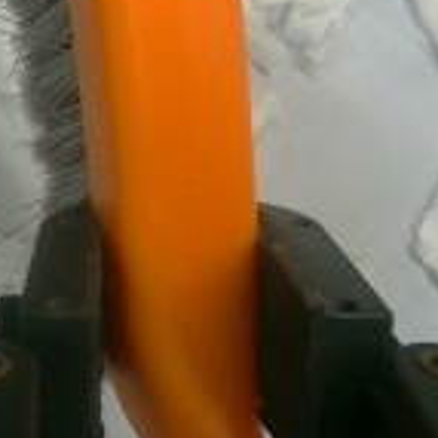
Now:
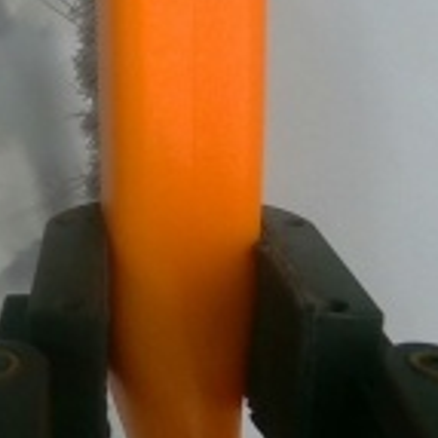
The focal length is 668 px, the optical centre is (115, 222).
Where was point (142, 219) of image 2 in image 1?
moved
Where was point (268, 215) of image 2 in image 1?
on the gripper
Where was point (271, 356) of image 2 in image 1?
on the gripper
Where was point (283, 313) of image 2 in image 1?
on the gripper
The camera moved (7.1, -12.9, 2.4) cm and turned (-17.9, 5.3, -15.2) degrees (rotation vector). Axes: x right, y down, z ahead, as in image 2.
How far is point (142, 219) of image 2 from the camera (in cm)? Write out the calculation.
In image 1: it moved, so can't triangulate
Estimated depth ≈ 9.1 cm
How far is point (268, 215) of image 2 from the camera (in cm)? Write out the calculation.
In image 1: it moves with the camera, so can't triangulate
Estimated depth ≈ 10.8 cm
